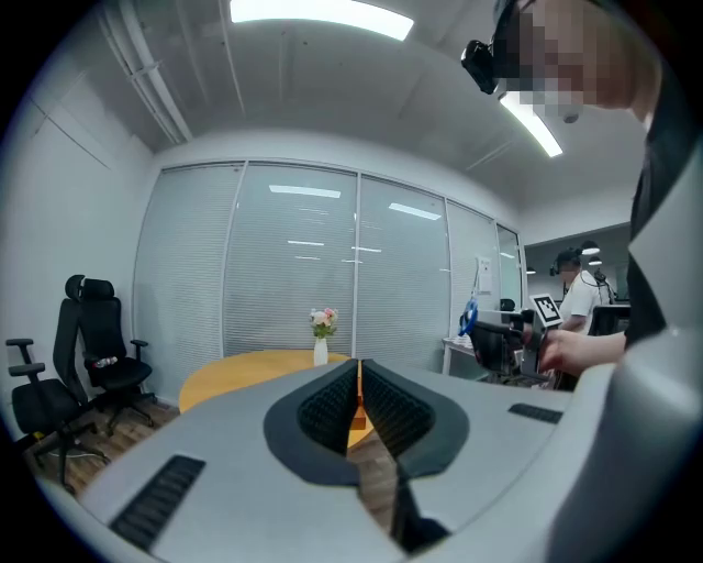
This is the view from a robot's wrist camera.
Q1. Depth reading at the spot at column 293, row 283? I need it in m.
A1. around 1.28 m

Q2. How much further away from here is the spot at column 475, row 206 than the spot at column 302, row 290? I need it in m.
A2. around 0.67 m

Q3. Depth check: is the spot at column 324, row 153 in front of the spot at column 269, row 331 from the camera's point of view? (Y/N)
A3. N

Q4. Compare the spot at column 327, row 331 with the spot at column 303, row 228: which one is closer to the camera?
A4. the spot at column 327, row 331

